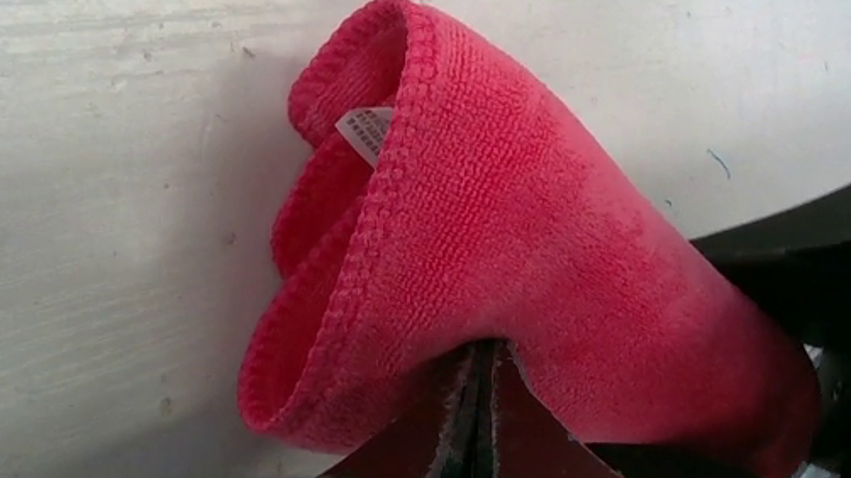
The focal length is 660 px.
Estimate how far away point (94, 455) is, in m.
0.125
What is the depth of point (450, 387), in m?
0.111
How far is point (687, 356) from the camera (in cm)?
15.5
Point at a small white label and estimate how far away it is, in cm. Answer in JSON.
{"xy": [365, 127], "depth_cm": 13.1}
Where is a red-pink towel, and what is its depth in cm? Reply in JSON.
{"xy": [492, 226], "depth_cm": 12.4}
